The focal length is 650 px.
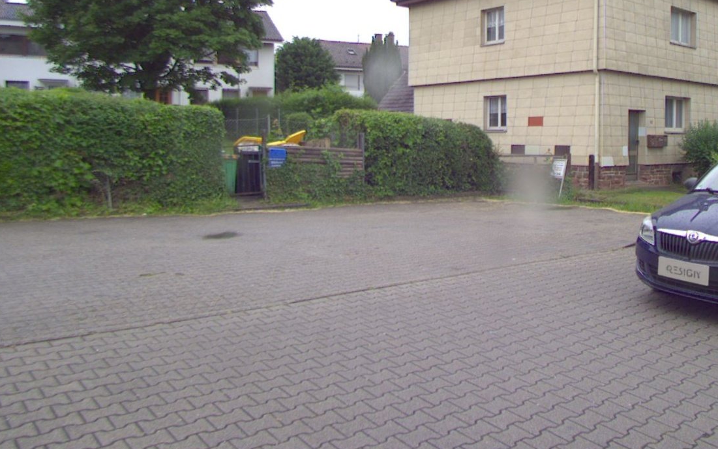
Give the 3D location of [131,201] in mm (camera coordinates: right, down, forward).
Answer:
(-4098, -434, 12482)

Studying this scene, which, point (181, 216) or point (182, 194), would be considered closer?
point (181, 216)

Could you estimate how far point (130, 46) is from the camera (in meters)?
30.1

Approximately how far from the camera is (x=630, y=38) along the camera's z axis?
16735 mm

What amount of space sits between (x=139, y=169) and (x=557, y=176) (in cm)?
1004

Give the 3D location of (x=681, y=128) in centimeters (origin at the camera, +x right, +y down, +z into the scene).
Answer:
(1032, -290, 1943)

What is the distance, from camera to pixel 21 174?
11501mm

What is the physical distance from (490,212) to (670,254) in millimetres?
8092

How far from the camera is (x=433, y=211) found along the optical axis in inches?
523

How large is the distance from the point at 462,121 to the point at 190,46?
13.5m

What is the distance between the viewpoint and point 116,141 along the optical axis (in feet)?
40.4

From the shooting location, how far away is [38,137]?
1160cm

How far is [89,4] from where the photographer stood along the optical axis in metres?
25.6

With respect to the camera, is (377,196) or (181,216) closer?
(181,216)

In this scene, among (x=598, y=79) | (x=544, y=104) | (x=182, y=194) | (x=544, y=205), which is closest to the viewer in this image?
(x=182, y=194)

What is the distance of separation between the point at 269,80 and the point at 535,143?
2907 cm

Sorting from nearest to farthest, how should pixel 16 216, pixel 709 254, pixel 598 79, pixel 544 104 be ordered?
pixel 709 254
pixel 16 216
pixel 598 79
pixel 544 104

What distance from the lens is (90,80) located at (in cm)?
2858

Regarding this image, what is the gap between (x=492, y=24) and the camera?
1978 centimetres

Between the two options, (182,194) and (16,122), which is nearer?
(16,122)

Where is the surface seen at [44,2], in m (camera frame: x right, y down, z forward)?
(-12.52, -8.64, 27.16)

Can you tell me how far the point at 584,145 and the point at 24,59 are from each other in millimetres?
35271

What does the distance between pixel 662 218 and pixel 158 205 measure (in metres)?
9.60
